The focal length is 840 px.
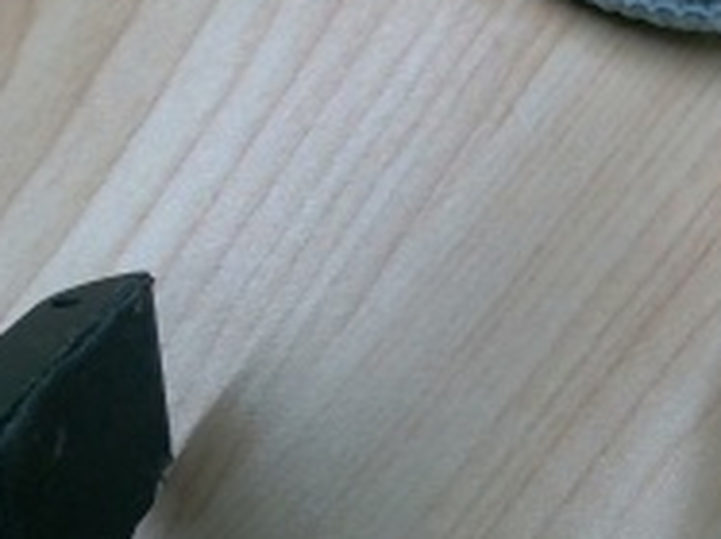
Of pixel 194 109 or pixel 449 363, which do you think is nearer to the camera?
pixel 449 363

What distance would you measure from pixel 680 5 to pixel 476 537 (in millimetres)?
80

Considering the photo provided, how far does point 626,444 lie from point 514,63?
6.0 cm

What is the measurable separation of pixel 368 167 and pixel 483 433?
0.042m

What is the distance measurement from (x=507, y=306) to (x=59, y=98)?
0.075m

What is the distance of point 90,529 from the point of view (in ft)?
0.254

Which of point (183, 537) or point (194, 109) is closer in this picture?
point (183, 537)

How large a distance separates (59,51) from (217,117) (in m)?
0.029

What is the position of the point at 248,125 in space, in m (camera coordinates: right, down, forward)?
(-0.016, -0.021, 0.128)

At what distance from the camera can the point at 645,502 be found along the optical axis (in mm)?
98

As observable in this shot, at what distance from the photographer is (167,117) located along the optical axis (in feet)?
0.426

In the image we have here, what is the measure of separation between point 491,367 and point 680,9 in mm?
59

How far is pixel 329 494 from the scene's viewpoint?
0.103 m

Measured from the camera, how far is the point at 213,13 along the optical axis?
137 millimetres

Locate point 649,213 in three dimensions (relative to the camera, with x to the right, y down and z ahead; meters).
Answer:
(0.040, -0.008, 0.115)

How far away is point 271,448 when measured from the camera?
0.350 ft

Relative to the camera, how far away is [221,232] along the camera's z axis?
0.121 meters

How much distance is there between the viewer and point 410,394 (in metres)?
0.108

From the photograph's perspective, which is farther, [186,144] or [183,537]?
[186,144]

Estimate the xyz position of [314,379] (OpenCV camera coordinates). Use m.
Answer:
(-0.006, 0.015, 0.110)

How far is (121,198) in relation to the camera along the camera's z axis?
12.5 centimetres
